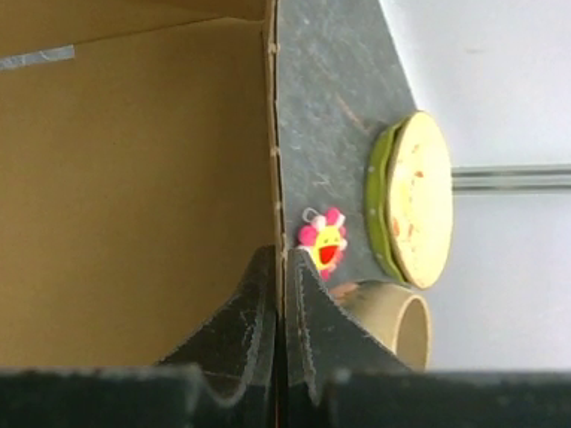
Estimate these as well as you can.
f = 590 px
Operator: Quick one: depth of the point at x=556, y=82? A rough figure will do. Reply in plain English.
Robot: The camera is 27 in from the point at x=556, y=82.
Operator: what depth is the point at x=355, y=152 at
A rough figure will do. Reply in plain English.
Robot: I'd say 24 in.
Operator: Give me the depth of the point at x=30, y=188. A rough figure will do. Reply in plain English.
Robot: Maybe 7 in.
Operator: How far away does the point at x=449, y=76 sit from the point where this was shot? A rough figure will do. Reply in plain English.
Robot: It's about 29 in away.
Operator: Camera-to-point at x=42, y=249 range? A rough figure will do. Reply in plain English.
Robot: Depth: 7 in.
